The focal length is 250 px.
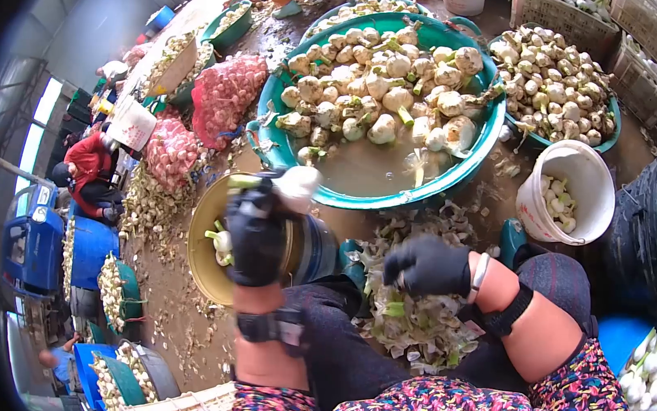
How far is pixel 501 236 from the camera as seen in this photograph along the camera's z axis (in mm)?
612

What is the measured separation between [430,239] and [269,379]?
27.3 centimetres

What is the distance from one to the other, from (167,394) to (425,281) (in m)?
1.309

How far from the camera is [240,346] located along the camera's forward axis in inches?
10.74

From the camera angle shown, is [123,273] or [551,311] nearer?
[551,311]

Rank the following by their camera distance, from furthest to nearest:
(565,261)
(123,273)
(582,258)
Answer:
(123,273) → (582,258) → (565,261)

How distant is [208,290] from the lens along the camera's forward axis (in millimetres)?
526

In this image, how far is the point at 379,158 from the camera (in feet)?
1.590

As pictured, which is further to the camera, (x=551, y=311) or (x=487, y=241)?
(x=487, y=241)

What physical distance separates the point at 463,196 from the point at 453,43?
45.0 centimetres

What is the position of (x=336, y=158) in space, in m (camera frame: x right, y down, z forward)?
(0.015, -0.097, 0.523)

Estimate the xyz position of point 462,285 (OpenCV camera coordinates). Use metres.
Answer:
(0.138, 0.083, 0.228)

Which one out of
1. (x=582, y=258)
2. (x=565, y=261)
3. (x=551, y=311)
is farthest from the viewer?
(x=582, y=258)

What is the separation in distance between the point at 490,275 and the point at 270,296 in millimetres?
255

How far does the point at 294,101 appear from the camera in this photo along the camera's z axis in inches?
23.43

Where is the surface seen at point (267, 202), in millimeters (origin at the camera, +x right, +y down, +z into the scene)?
(-68, -3, 273)

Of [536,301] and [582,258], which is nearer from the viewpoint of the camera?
[536,301]

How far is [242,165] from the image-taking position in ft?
3.613

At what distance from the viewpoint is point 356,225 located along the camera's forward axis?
81.7cm

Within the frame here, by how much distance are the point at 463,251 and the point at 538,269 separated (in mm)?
153

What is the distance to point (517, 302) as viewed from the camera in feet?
0.639

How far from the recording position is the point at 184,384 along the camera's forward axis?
2.881ft

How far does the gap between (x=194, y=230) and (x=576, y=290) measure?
0.784m
